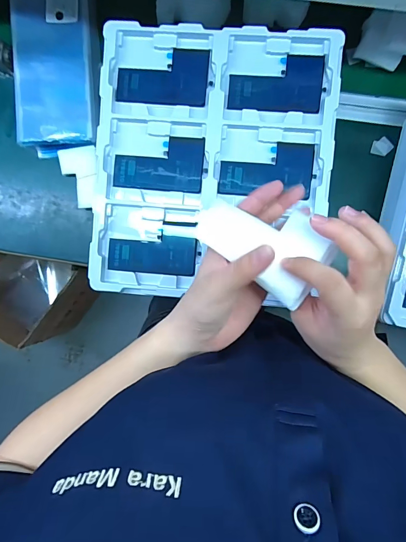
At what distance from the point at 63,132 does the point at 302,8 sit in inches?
16.10

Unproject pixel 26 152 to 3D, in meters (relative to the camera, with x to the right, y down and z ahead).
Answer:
(-0.300, -0.200, 0.574)

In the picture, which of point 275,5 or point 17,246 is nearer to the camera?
point 275,5

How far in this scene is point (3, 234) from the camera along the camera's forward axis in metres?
0.59

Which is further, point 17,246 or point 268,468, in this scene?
point 17,246

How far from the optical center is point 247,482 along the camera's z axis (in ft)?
0.56

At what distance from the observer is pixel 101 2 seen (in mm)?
552

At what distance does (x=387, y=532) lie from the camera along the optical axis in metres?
0.15

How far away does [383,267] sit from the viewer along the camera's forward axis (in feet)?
0.79

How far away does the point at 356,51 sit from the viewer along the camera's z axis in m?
0.52

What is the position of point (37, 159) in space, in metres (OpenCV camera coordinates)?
(-0.282, -0.189, 0.575)

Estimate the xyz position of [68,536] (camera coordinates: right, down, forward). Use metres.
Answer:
(-0.061, 0.120, 0.154)

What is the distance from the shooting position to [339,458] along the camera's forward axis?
0.18m

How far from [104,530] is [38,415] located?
0.620 feet

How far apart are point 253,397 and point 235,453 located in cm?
4.3

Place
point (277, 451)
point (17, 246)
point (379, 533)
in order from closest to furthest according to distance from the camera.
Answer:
point (379, 533) < point (277, 451) < point (17, 246)

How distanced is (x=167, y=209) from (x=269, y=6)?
376 millimetres

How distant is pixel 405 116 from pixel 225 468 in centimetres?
58.0

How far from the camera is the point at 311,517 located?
15.6 centimetres

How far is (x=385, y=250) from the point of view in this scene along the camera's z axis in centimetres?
23.9

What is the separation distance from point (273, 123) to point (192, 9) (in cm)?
27.7

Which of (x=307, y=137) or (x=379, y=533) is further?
(x=307, y=137)

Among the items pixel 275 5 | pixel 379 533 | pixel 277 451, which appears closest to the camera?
pixel 379 533
